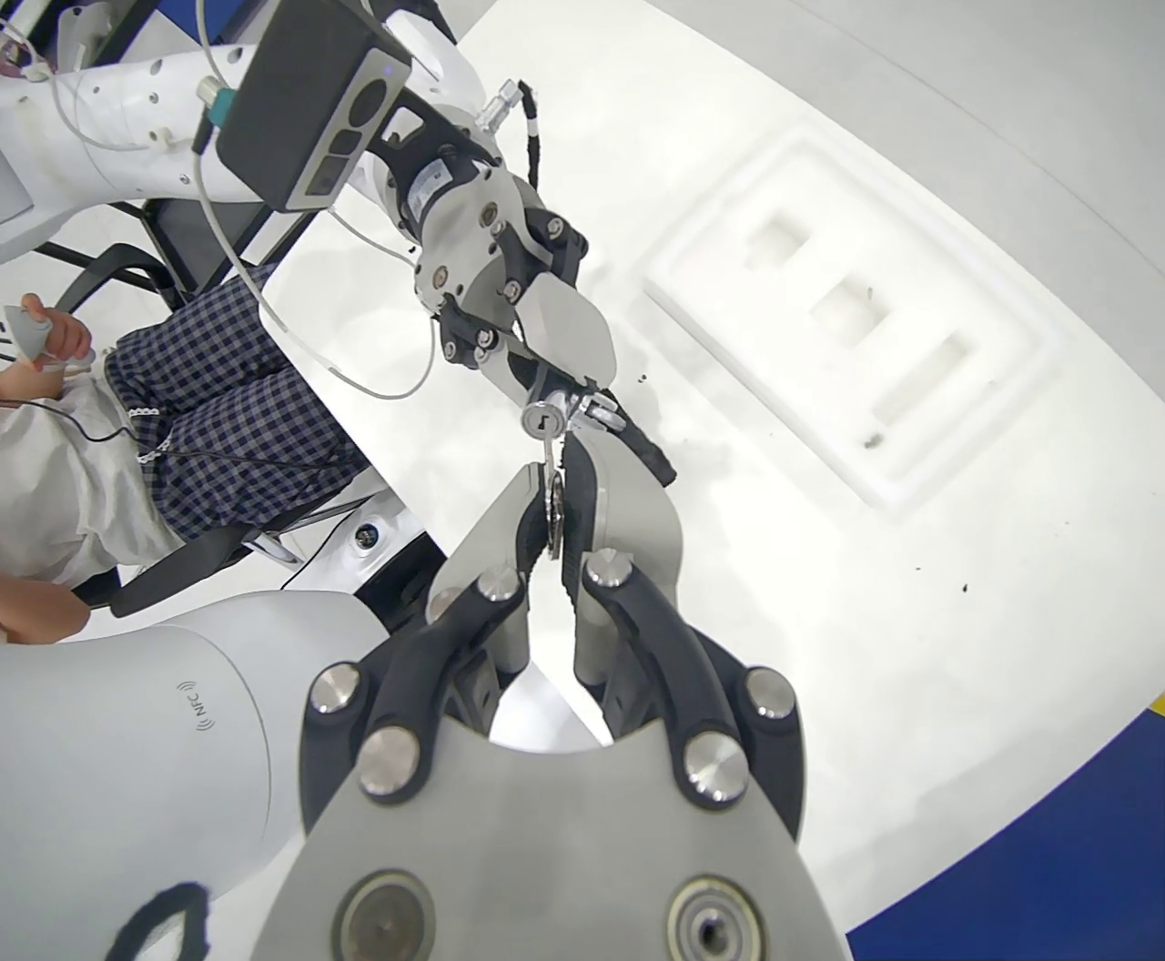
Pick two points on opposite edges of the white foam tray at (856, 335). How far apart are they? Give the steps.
Actual size ≈ 31.4 cm
Edges: (725, 182), (987, 430)
Size in the image = √((987 − 725)² + (430 − 182)²) = 361 px
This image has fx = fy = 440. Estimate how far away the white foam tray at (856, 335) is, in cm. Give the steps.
Depth = focal length × actual size / size in the image = 440 × 31.4 / 361 = 38.3 cm
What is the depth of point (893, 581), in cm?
38.0
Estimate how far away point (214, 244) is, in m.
0.82
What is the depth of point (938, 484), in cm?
37.2
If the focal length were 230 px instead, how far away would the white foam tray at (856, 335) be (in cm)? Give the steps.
Depth = focal length × actual size / size in the image = 230 × 31.4 / 361 = 20.0 cm
